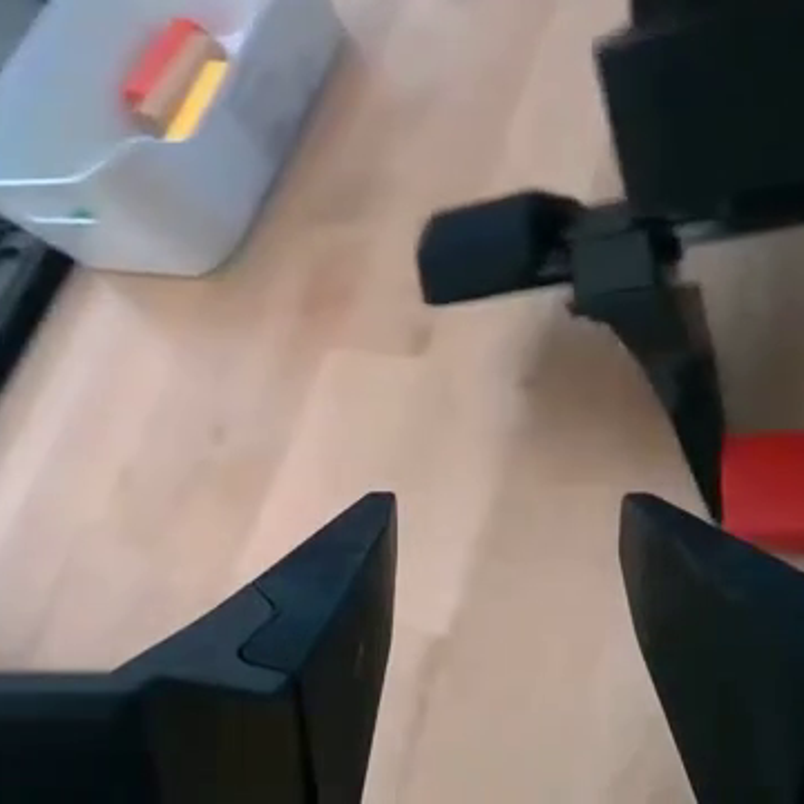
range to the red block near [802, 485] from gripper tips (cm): 12
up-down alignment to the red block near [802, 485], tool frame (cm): down: 3
